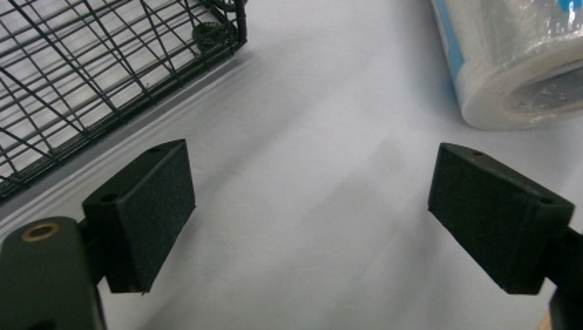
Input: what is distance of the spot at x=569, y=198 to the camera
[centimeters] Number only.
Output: 11.6
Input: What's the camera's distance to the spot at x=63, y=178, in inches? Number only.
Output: 4.5
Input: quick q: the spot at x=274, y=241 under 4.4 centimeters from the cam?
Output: No.
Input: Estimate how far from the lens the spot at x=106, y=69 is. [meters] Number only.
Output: 0.128
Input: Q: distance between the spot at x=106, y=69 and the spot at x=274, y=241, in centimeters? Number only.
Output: 10.3
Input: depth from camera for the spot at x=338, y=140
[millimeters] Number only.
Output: 121
